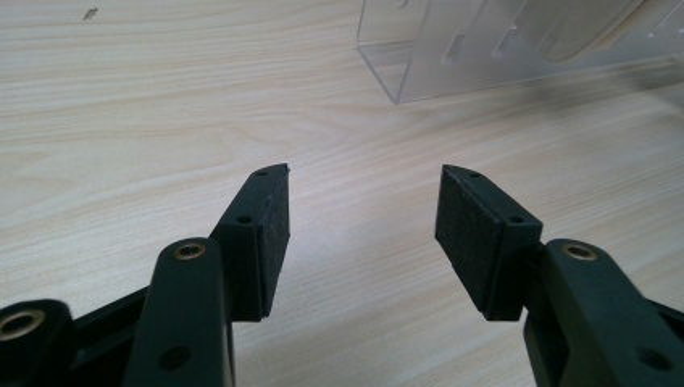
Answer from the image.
Who's closer to the camera, point x=31, y=287 or point x=538, y=268?
a: point x=31, y=287
b: point x=538, y=268
b
Who's closer to the camera, point x=134, y=278 or point x=45, y=41?
a: point x=134, y=278
b: point x=45, y=41
a
Who's closer to the camera, point x=308, y=358 or point x=484, y=95?
a: point x=484, y=95
b: point x=308, y=358
b
depth of point x=441, y=49
a: 198 mm
b: 108 mm
a
